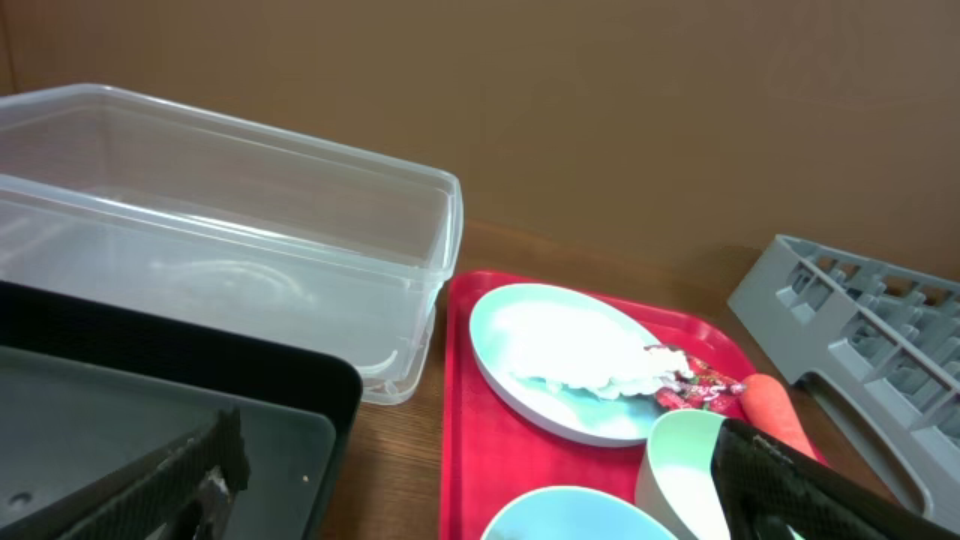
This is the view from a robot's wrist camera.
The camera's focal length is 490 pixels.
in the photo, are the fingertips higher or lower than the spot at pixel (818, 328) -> lower
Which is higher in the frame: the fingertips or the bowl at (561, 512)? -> the fingertips
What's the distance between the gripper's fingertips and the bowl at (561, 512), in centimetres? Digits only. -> 17.6
